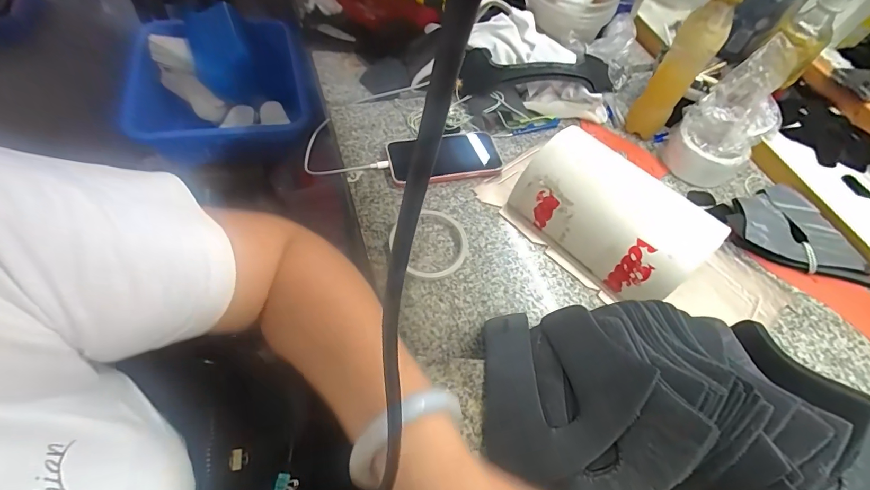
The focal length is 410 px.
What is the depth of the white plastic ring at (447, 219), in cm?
47.9
